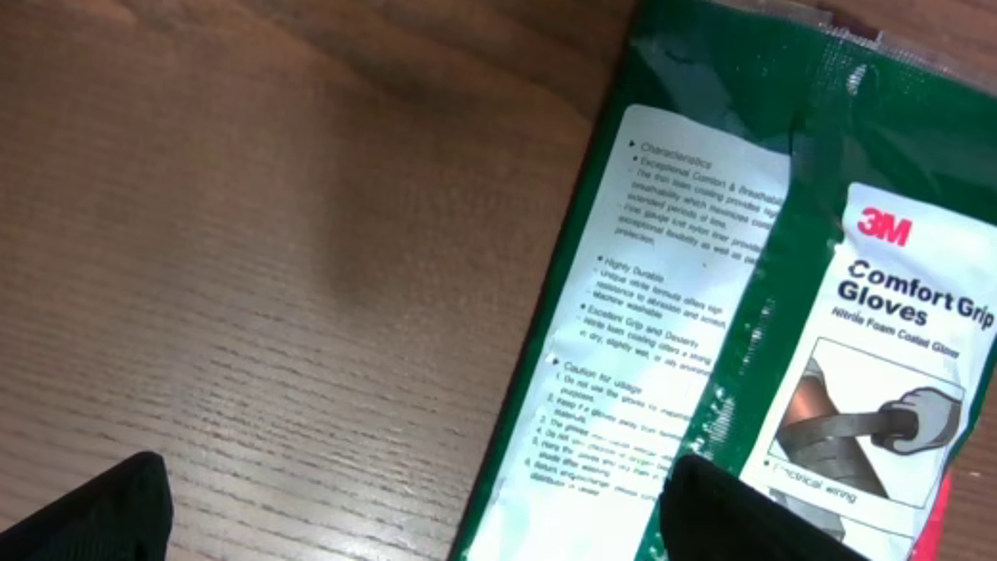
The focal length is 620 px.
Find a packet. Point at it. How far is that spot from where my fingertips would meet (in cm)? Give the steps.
Where the fingertips would meet: at (406, 488), depth ~ 9.5 cm
Packet: at (787, 246), depth ~ 17.8 cm
Forward = object depth - fingertip depth = 17.8 - 9.5 = 8.3 cm
Right of the fingertips ~ 10.9 cm
Down from the fingertips ~ -4.0 cm
Distance = sqrt(forward**2 + right**2 + down**2) = sqrt(8.3**2 + 10.9**2 + (-4.0)**2) = 14.3 cm
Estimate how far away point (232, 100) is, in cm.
18.9
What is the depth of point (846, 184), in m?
0.177
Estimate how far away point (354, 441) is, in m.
0.198
